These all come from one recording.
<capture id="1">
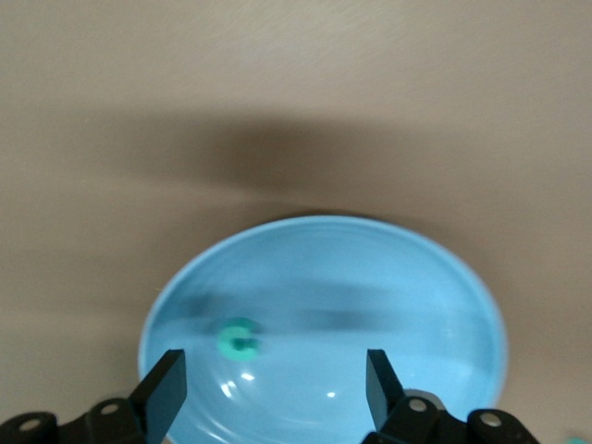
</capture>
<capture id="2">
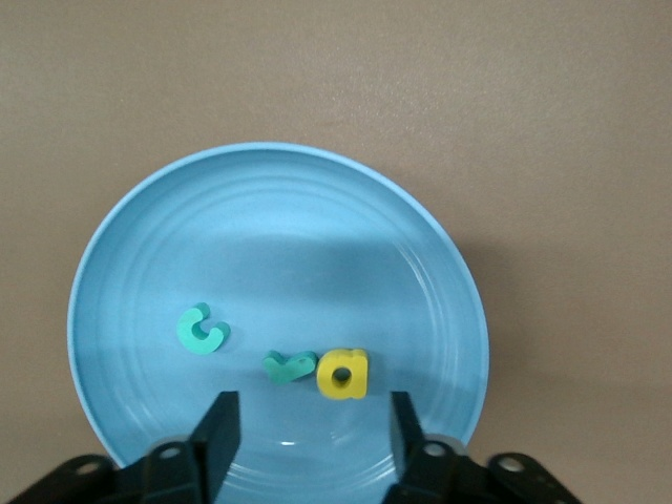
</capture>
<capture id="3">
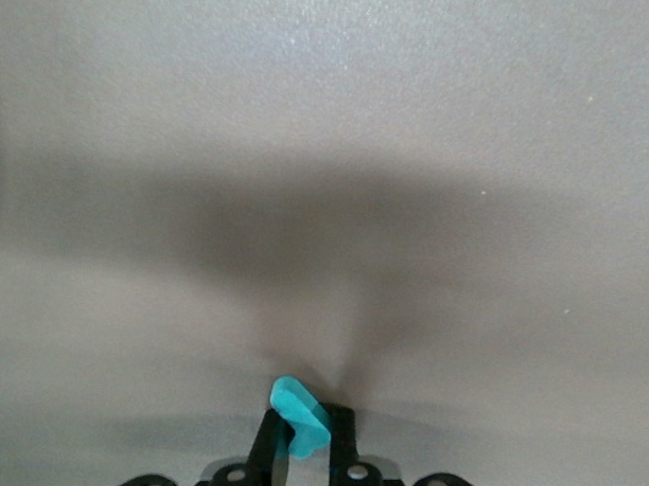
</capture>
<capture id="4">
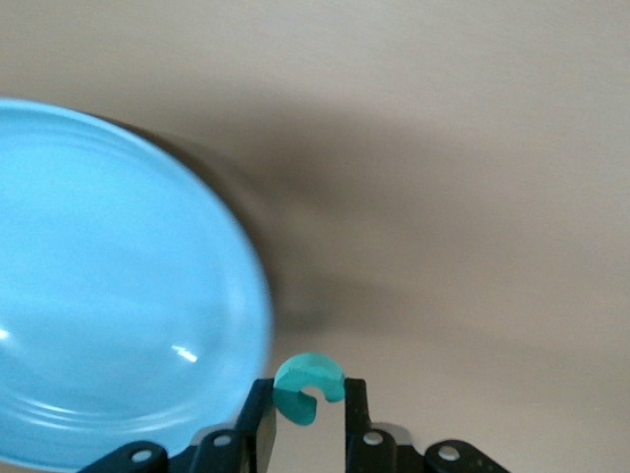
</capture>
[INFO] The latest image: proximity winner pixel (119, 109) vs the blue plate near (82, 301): pixel (119, 109)
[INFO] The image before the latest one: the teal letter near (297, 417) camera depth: 0.147 m
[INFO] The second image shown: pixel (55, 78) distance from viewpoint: 0.201 m
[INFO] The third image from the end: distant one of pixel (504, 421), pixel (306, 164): pixel (504, 421)
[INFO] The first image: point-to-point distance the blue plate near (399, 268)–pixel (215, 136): 0.118 m
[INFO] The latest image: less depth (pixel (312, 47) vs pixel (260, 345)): pixel (312, 47)
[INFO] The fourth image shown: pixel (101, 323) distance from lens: 0.239 m
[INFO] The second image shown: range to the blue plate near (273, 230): 0.200 m
